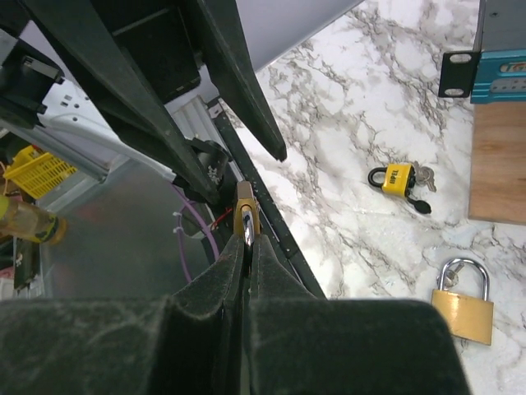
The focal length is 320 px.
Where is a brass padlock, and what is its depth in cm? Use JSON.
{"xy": [468, 314], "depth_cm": 38.6}
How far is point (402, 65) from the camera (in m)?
0.59
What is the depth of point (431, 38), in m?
0.59
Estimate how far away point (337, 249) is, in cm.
49.7
